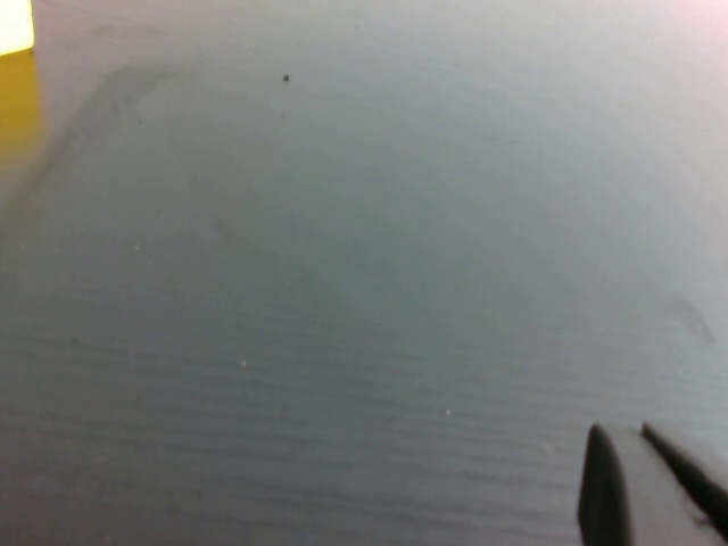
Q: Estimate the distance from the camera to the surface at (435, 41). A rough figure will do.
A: 11 in
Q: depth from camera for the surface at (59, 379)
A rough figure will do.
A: 5 in
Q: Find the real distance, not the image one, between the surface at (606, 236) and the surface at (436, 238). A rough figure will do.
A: 2 in
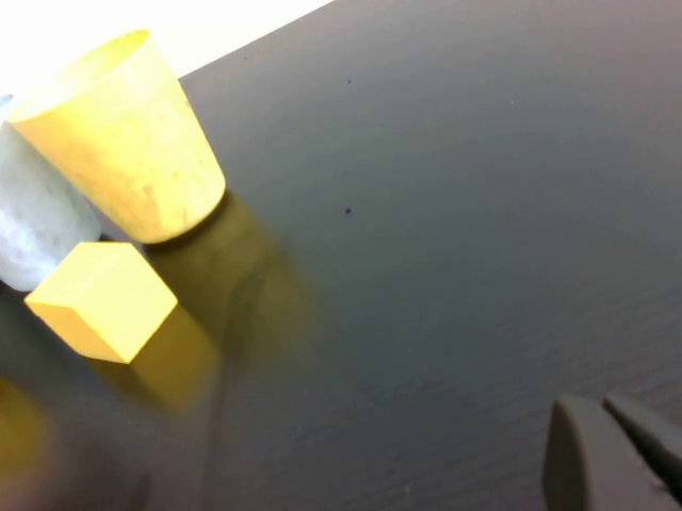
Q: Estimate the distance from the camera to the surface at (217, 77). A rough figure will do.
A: 17 in
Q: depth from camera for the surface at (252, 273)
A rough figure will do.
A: 10 in
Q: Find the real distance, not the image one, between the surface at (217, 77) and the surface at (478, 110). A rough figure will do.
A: 8 in
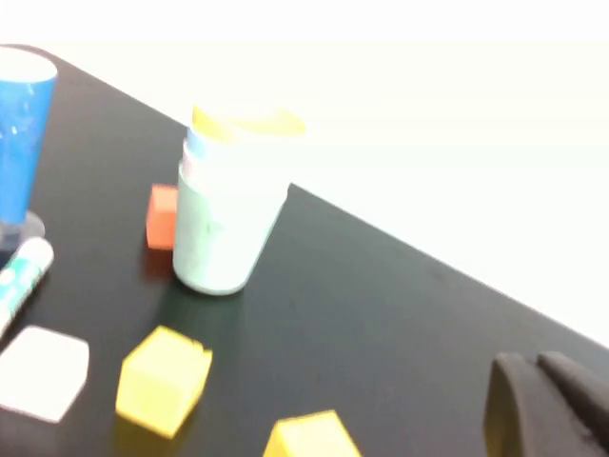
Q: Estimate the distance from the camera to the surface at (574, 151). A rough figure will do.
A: 17 in
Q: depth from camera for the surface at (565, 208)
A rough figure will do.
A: 18 in
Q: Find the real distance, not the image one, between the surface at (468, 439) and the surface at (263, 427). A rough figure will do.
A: 5 in
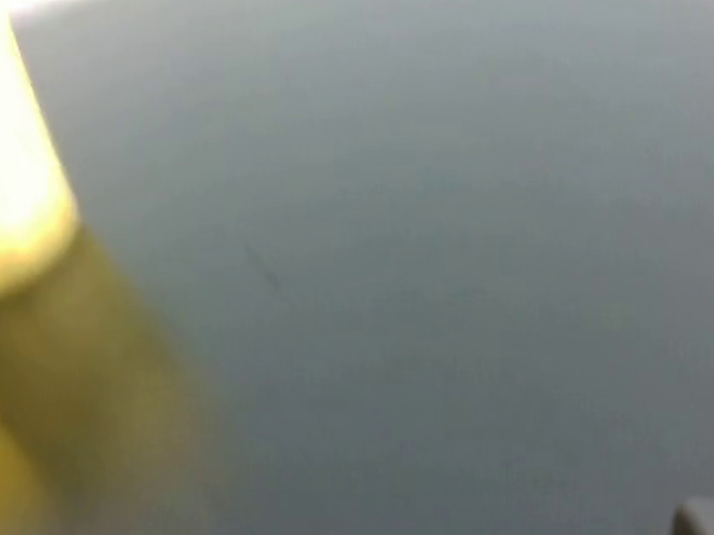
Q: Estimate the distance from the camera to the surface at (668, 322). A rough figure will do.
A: 8 in
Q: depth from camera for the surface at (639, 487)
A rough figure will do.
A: 7 in
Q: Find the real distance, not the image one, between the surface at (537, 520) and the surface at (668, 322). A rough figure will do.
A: 2 in
